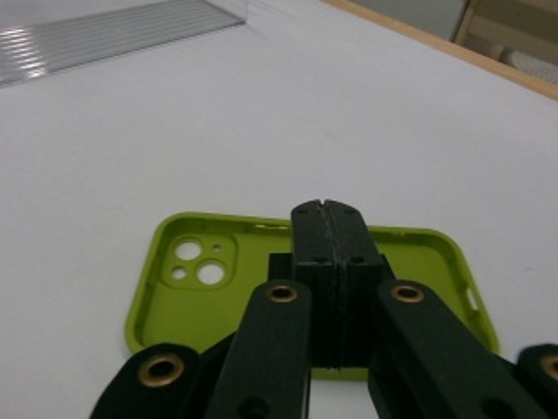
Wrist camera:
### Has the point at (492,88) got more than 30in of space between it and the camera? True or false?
false

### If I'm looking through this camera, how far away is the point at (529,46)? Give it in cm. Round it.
around 121cm

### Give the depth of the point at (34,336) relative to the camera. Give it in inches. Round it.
around 6in

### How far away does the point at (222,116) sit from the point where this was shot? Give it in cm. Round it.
around 28cm

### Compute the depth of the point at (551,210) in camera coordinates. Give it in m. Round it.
around 0.24m

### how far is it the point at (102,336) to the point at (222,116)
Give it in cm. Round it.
around 18cm

